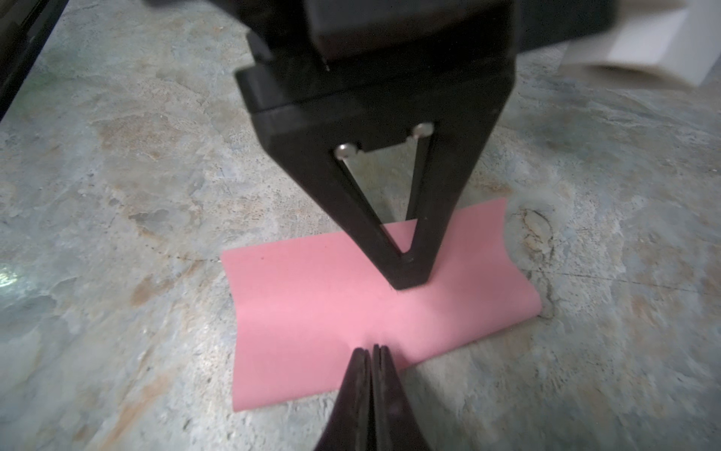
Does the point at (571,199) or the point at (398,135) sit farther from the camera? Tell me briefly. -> The farther one is the point at (571,199).
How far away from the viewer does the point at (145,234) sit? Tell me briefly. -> About 13.2 cm.
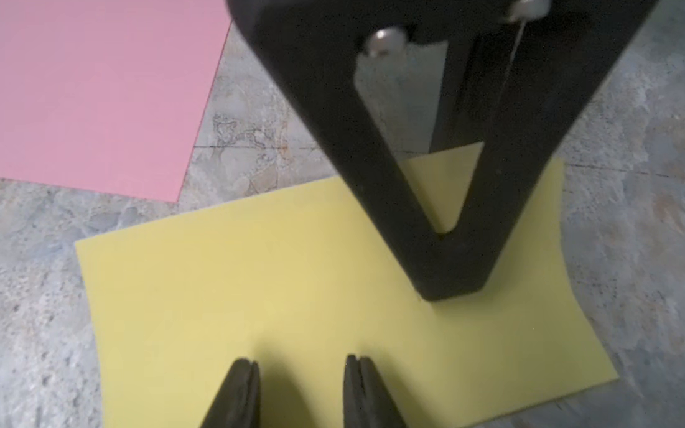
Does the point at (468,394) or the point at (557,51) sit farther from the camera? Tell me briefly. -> The farther one is the point at (468,394).
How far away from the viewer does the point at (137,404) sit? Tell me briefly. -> About 9.8 cm.
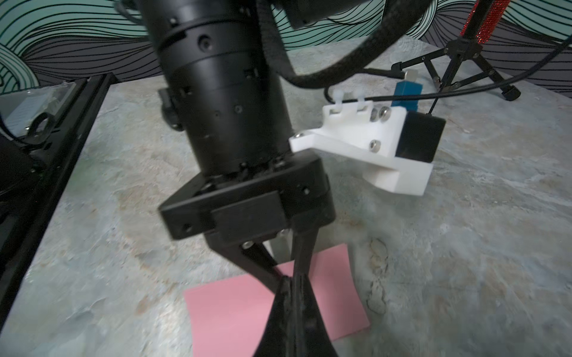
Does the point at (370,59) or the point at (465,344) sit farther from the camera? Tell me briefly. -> The farther one is the point at (465,344).
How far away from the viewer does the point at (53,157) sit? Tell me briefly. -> About 26.1 cm.
